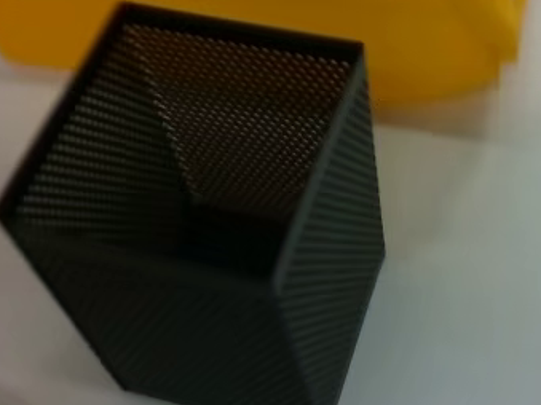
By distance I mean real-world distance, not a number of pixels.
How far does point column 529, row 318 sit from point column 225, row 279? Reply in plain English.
My estimate is 5.3 in.
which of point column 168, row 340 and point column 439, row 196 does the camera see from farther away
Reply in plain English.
Point column 439, row 196 sits farther back.
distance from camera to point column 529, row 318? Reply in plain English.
Estimated at 12.2 in.
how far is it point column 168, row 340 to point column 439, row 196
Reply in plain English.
They're about 4.9 in apart.
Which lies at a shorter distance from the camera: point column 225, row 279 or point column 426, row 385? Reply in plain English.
Point column 225, row 279 is closer to the camera.
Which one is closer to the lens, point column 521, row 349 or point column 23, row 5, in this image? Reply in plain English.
It looks like point column 521, row 349 is nearer.
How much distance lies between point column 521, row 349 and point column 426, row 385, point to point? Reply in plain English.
Best guess: 1.3 in.
